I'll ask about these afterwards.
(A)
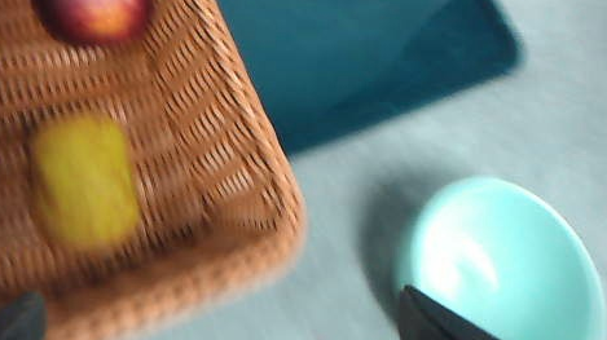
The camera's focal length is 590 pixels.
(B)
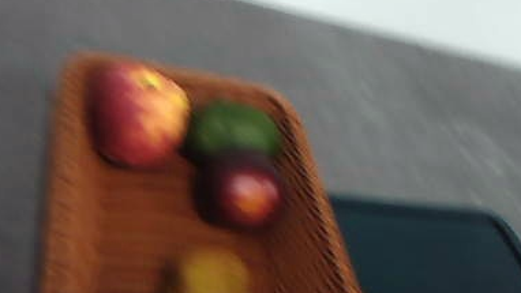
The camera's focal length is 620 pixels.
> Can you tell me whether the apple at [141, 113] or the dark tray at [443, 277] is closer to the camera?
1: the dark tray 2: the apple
2
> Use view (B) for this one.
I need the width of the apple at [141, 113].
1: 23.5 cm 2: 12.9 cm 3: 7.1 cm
3
